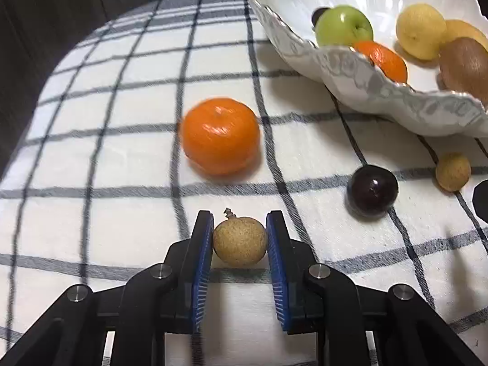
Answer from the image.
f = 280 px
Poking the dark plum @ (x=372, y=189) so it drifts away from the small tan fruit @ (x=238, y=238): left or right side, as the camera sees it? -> left
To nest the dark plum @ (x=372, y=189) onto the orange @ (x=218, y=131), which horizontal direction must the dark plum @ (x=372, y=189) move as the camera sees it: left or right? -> left
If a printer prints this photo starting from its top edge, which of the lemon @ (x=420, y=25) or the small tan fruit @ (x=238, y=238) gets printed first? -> the lemon
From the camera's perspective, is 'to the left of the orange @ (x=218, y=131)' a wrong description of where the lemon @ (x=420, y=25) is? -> yes
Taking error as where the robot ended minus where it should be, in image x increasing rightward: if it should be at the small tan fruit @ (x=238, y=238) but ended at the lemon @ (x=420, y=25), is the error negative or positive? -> positive
